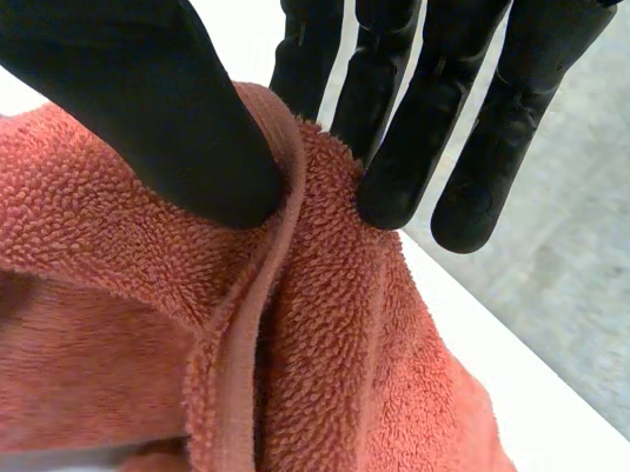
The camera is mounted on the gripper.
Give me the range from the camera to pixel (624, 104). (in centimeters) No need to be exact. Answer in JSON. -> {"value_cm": 57}
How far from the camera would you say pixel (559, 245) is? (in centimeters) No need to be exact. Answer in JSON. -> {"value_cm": 61}
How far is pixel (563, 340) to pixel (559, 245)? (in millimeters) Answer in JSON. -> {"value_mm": 126}
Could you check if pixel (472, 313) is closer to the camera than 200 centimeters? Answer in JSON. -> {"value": true}
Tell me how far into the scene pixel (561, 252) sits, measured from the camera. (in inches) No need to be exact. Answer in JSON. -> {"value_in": 24}
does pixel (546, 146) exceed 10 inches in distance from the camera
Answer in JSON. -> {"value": true}
